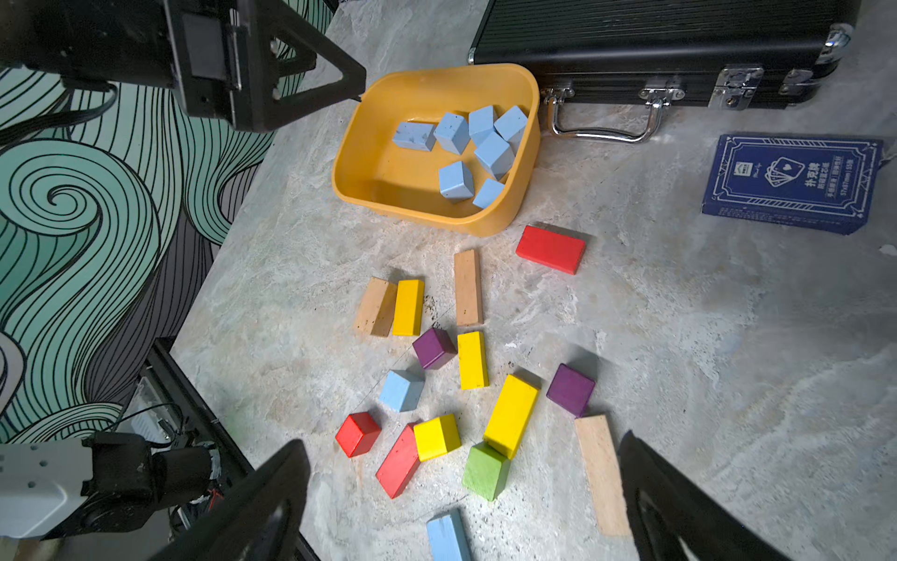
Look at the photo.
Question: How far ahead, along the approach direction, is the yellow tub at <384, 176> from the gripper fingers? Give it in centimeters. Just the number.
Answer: 38.3

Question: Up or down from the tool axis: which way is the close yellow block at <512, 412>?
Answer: down

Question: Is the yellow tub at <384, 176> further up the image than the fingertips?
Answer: Yes.

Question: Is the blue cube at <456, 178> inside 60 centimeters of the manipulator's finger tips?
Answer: Yes.

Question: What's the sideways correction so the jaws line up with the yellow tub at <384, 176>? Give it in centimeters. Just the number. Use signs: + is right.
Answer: -10.1

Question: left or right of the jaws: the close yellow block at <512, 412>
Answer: right

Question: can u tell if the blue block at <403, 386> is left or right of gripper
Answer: left

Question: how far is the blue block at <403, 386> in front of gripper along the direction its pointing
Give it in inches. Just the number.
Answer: 6.9

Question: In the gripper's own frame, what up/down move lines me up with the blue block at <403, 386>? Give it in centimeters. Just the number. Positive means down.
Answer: 14.6

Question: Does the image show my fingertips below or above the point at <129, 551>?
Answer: Above.

